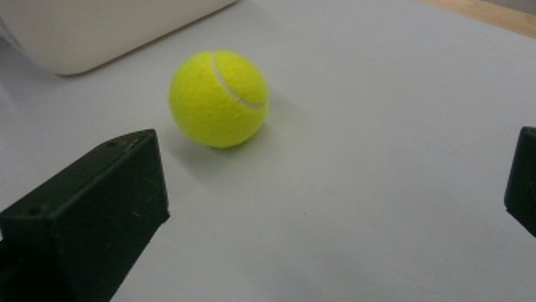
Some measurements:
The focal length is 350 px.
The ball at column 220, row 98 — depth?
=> The estimated depth of the ball at column 220, row 98 from the camera is 0.210 metres.
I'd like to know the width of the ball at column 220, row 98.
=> The real-world width of the ball at column 220, row 98 is close to 0.061 metres.
